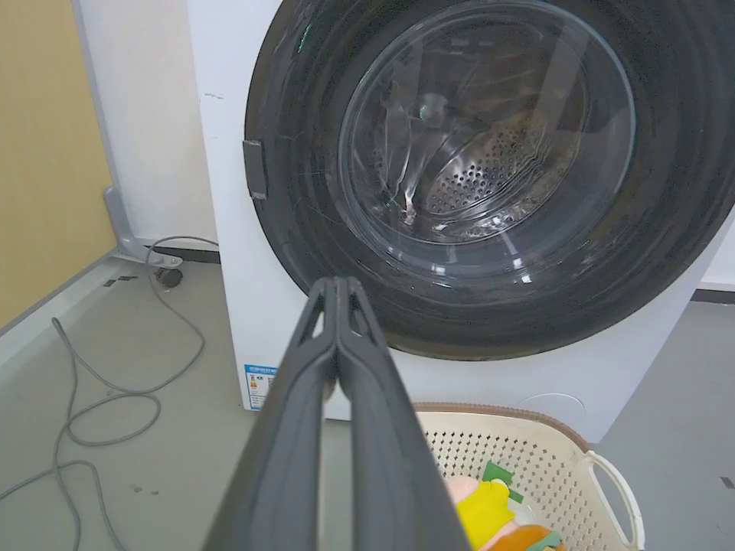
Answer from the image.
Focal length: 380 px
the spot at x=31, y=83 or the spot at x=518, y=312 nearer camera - The spot at x=518, y=312.
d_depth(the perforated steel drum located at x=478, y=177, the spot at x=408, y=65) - 8.2 cm.
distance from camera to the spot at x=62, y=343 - 80.5 cm.
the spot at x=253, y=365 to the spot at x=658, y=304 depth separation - 10.0 cm.
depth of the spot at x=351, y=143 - 42.4 cm.
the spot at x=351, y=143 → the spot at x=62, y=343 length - 83.8 cm.
